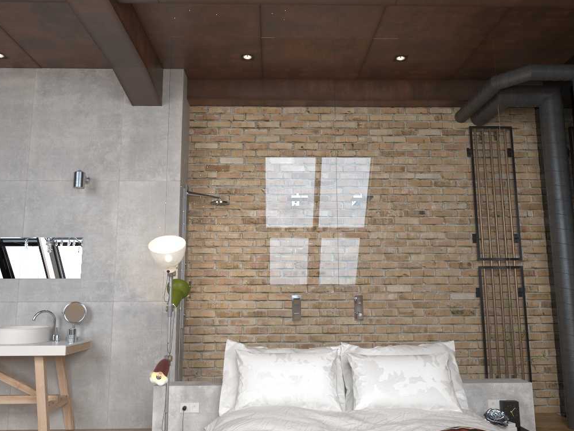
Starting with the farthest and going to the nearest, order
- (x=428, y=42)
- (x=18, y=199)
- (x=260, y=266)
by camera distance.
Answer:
(x=18, y=199), (x=428, y=42), (x=260, y=266)

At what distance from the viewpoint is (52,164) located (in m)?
4.82

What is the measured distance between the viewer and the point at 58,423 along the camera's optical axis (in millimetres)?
4460

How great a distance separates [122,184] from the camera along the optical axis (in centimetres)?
481

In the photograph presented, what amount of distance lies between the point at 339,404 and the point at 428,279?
4.35ft

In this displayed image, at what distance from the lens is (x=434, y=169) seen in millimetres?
4271

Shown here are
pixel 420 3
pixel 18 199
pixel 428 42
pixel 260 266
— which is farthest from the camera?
pixel 18 199

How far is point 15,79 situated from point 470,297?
4665mm

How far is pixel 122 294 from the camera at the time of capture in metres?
4.65

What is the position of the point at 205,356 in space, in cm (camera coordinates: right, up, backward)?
(-64, -110, -398)

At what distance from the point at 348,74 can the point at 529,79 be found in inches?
61.0

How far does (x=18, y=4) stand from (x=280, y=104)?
2.16m

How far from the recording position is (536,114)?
17.9 ft

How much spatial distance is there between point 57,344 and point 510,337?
3.64 m

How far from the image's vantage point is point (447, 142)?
4310 millimetres

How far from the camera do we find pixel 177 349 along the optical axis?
13.1 ft

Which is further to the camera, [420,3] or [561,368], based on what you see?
[561,368]

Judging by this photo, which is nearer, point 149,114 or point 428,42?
point 428,42

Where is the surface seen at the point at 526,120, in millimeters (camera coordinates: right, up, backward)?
(2578, 1027, -5478)

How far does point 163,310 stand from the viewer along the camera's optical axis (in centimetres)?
402

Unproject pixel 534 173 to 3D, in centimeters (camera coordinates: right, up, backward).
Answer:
(262, 45, -540)

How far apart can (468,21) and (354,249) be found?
2.09 meters
